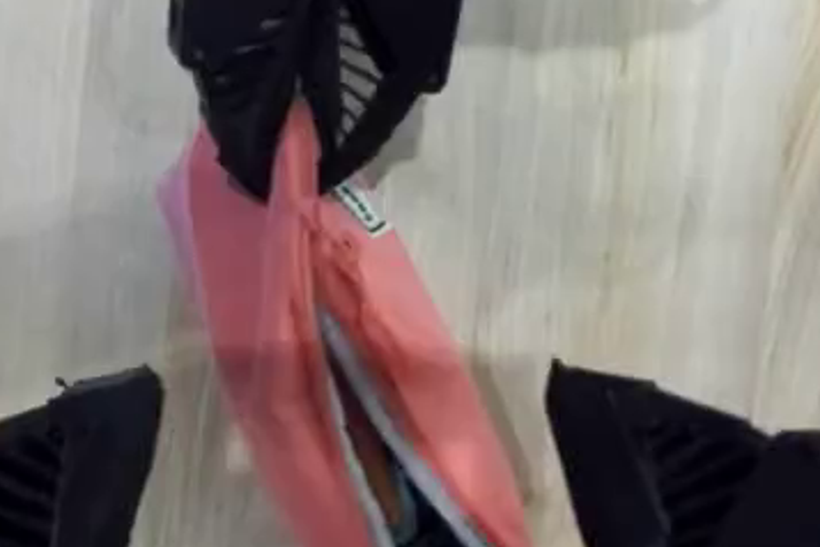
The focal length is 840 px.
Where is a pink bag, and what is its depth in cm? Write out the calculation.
Position in the image: (347, 384)
Opposite edges: (243, 433), (445, 327)
Size in the image = √((445 - 243)² + (433 - 327)²) = 228 px
Physical size ≈ 8.6 cm
Distance = focal length · physical size / size in the image = 840 · 8.6 / 228 = 31.7 cm
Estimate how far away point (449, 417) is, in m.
0.308
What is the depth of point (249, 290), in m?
0.307
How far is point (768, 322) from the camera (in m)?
0.394
